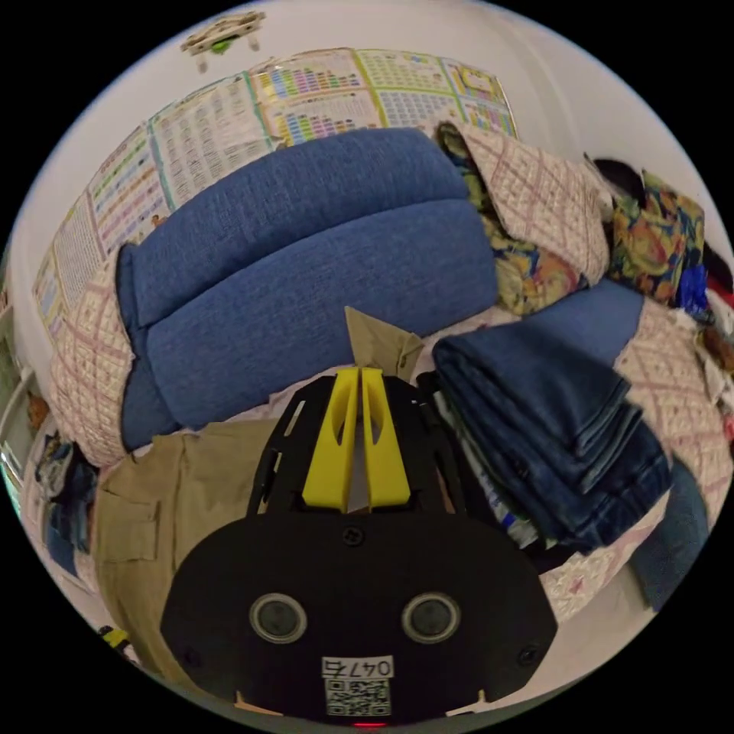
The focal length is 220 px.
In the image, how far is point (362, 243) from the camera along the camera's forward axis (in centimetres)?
70.8

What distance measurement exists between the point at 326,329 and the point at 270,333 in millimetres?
206

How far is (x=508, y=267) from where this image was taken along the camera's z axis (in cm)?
88.0

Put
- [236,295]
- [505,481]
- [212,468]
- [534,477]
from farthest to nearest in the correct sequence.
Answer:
[236,295] > [212,468] > [505,481] > [534,477]

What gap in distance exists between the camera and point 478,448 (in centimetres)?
42.8

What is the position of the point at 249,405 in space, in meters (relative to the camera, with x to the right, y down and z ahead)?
(-0.494, 0.127, 0.809)

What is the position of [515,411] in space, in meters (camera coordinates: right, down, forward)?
(0.285, 0.072, 0.359)

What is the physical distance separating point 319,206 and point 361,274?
12.94 inches

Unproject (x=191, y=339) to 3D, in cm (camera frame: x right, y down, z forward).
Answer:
(-69.8, -14.0, 67.4)

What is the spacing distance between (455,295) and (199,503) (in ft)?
3.906

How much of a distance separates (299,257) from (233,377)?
51.4cm

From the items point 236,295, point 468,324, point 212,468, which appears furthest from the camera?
point 468,324

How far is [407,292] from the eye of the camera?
78.0 centimetres

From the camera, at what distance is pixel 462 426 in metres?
0.486

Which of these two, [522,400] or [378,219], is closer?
[522,400]

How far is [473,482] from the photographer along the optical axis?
0.405 meters

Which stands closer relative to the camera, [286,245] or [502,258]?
[286,245]

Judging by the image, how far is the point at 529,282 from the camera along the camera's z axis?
0.869m

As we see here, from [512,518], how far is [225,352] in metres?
0.990

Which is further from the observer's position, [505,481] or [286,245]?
[286,245]

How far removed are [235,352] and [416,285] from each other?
2.409ft

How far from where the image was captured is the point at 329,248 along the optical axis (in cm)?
69.7

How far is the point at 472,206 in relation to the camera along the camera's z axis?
779 millimetres
